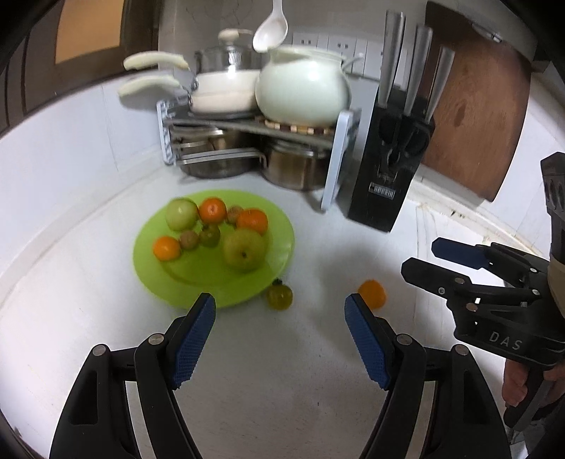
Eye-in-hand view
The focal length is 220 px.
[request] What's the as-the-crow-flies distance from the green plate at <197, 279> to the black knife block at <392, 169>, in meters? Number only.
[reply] 0.305
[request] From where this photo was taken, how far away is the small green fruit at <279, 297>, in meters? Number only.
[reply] 0.217
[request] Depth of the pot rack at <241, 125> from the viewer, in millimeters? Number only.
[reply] 317
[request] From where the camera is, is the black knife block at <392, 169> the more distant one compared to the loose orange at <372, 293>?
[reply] yes
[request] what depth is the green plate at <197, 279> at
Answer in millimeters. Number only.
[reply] 242
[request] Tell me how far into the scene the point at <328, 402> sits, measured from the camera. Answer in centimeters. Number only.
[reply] 15.7
